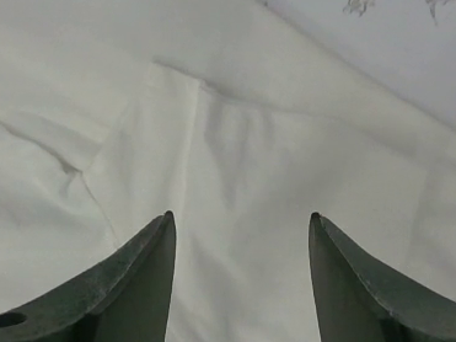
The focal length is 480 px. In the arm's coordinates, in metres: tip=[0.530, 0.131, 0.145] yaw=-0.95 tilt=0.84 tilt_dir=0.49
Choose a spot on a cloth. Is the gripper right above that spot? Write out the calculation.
Cloth: pixel (68, 83)
Spot straight below the gripper: (210, 191)
Offset right in the image ~ -0.077 m
Offset up in the image ~ 0.060 m
Image right, in the arm's axes = (cos(yaw), sin(yaw)) = (cos(-0.95), sin(-0.95)) = (0.582, -0.813)
Image up, in the arm's axes = (-sin(yaw), cos(yaw)) = (0.813, 0.582)
Move = offset right * image right + offset up * image up = -0.077 * (0.582, -0.813) + 0.060 * (0.813, 0.582) = (0.004, 0.098) m
Target = tip + move = (0.530, 0.131) + (0.004, 0.098) = (0.534, 0.229) m
Length of the move = sqrt(0.004**2 + 0.098**2) = 0.098 m
Lined up (within 0.02 m)? 0.098 >= 0.02, so no
